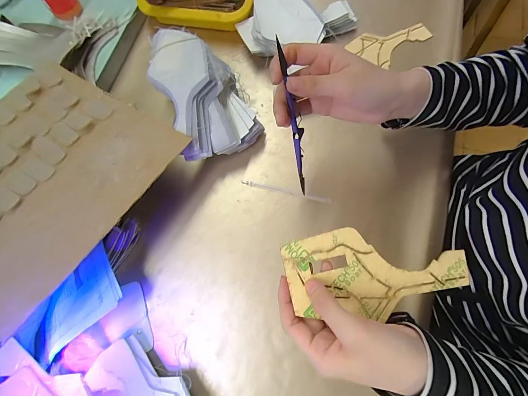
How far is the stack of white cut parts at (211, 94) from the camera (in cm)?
39.7
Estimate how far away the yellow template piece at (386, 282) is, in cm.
26.0
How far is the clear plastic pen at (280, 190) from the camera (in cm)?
39.4
